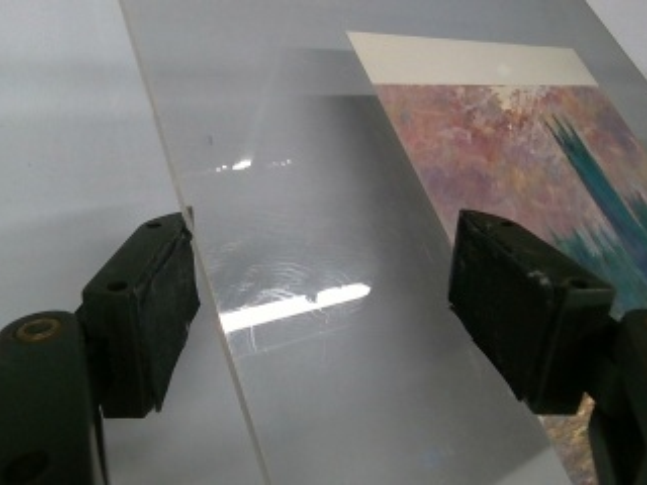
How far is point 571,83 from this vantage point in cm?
19.4

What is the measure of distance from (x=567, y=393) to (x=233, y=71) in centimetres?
12.9

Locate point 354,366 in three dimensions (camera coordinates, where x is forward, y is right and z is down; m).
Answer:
(0.134, 0.009, 0.038)

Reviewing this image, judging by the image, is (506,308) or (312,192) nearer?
(506,308)

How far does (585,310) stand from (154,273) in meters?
0.071

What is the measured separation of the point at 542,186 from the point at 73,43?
15.2 centimetres

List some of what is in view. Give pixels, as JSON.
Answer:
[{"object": "clear sheet", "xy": [312, 243]}]

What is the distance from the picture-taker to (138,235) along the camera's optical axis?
0.087 m

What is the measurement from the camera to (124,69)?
0.414 feet

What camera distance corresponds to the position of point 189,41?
0.139 m

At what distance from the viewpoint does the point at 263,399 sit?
0.121 m

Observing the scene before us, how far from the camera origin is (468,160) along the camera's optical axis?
0.139 meters

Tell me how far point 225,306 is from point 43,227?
5.1 centimetres

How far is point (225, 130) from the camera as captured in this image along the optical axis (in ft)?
0.452

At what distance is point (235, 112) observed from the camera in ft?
0.464

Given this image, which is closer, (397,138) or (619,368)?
(619,368)

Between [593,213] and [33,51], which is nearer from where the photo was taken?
[33,51]

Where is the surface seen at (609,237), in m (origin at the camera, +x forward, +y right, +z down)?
(0.154, 0.097, -0.002)
